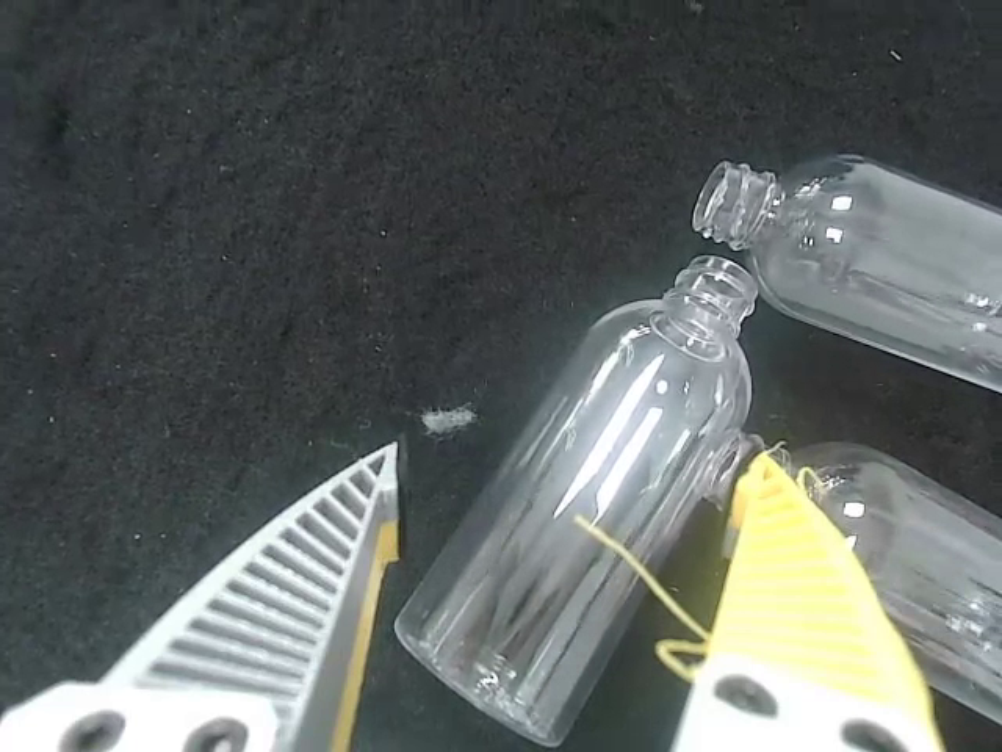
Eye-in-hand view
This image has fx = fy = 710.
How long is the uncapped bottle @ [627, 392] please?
11.0 centimeters.
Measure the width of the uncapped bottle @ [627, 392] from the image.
3.9 centimeters.
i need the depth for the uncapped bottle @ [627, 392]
14.8 centimeters.
